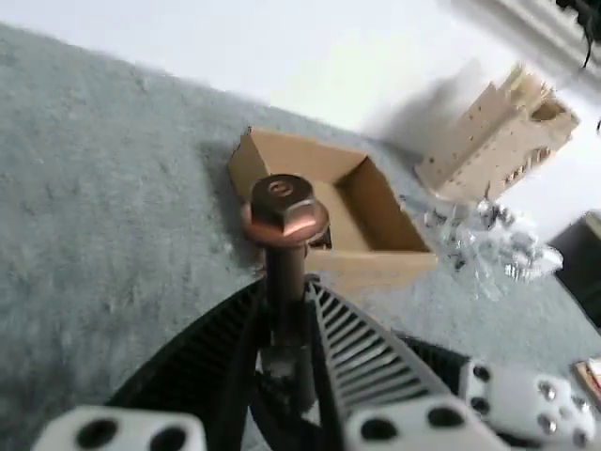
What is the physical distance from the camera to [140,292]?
0.266 meters

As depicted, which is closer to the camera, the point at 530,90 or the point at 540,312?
the point at 540,312

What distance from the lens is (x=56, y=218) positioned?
27.4 centimetres

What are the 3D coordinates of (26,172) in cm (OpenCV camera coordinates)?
(-18.5, -3.6, 28.7)

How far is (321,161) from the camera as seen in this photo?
1.430ft

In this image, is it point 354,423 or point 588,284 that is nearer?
point 354,423

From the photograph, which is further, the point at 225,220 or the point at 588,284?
the point at 588,284

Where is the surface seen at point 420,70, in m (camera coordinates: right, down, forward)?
(0.163, -0.212, 0.581)

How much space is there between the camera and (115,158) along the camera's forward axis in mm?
339

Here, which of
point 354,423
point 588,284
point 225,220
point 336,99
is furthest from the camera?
point 588,284

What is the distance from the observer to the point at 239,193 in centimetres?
37.2

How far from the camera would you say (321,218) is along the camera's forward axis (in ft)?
0.321

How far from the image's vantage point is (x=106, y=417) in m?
0.069

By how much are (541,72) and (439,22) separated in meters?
0.242

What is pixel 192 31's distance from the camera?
43.6 cm

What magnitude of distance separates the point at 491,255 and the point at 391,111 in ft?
0.801

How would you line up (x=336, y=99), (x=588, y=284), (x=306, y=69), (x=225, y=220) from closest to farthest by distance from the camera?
1. (x=225, y=220)
2. (x=306, y=69)
3. (x=336, y=99)
4. (x=588, y=284)

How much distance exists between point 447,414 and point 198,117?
41.9 cm

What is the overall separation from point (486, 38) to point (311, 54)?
25.8cm

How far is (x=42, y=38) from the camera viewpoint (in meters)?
0.394

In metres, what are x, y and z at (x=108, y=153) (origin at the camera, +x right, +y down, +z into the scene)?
(-0.153, -0.058, 0.339)

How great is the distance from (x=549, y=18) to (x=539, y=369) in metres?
0.462

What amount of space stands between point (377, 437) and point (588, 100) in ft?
2.900
